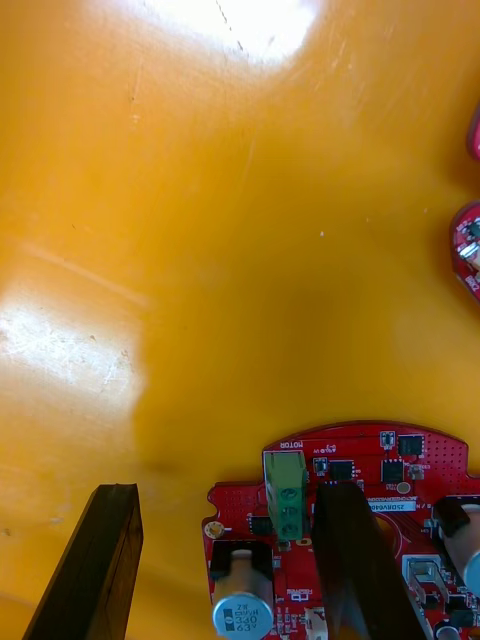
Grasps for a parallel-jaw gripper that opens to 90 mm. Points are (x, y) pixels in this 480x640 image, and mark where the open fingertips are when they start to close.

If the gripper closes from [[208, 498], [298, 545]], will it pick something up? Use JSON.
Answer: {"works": false, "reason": "slips"}

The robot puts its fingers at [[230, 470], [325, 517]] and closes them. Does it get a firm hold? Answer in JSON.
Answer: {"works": true}

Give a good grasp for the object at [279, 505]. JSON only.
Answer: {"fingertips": [[228, 486], [358, 486]]}

